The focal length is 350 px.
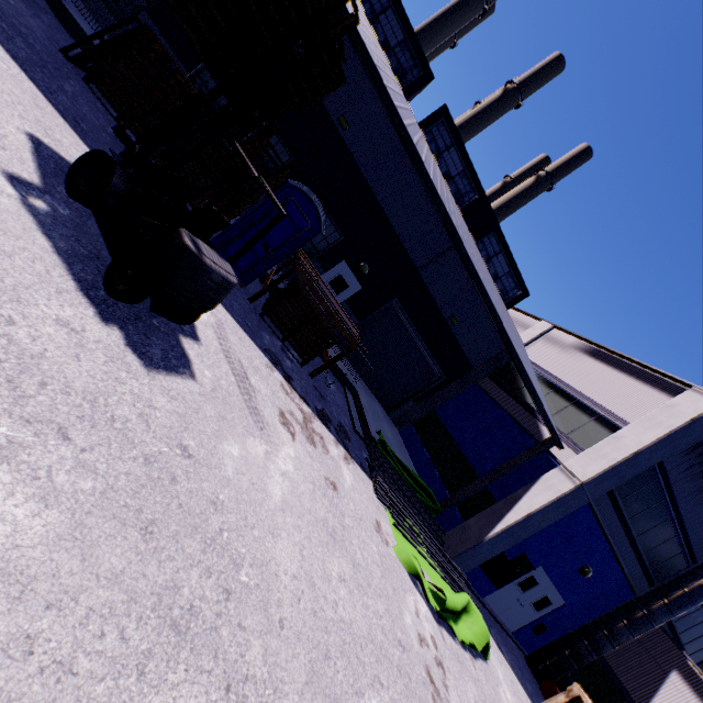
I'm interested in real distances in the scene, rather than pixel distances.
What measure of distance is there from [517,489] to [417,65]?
59.7ft

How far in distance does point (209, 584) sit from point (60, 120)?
24.2ft

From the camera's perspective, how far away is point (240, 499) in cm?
409

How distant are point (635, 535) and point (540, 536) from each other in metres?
3.92

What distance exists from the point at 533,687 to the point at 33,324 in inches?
699

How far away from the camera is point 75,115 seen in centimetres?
644

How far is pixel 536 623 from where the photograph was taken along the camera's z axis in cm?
1418

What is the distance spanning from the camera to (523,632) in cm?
1428

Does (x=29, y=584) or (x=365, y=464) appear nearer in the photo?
(x=29, y=584)

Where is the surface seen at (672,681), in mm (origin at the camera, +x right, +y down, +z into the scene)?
(11426, 11738, 12500)

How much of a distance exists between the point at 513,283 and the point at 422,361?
7.48 metres

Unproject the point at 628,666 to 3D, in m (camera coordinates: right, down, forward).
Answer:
(10.54, 11.96, 13.36)

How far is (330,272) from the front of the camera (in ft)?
50.5

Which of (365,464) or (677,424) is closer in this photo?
(365,464)

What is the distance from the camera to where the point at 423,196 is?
48.1ft

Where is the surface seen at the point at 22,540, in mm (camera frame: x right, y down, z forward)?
(-1938, 1116, 2070)

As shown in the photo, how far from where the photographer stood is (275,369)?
795 cm

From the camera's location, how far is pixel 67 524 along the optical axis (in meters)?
2.33

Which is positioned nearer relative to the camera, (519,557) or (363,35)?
(363,35)

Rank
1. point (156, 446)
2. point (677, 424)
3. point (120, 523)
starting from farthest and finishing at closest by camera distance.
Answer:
point (677, 424), point (156, 446), point (120, 523)

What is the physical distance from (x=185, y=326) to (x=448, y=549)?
11512mm

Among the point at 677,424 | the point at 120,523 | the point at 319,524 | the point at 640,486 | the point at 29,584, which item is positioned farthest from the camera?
the point at 640,486

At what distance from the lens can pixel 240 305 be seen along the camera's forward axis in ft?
27.7
